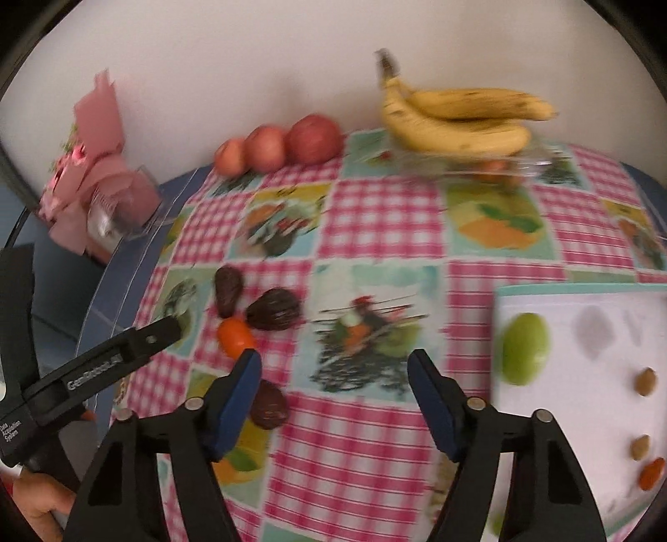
From the camera's viewpoint, the closer of the avocados at pixel column 274, row 309 and the green fruit at pixel column 525, row 348 is the green fruit.
From where the picture was taken, the orange at pixel column 235, row 337 is about 20.1 cm away.
The spot at column 376, row 228 is at a depth of 24.3 cm.
The camera depth at the spot at column 309, row 460 is 16.6 cm.
The spot at column 241, row 247 appears at a camera distance of 29.1 cm.
Relative to the camera, the spot at column 416, row 160 sits at a depth of 22.2 cm.
From where the picture was taken, the spot at column 458, row 246 is about 20.7 cm away.
The spot at column 532, row 350 appears at a camera distance of 12.3 cm.
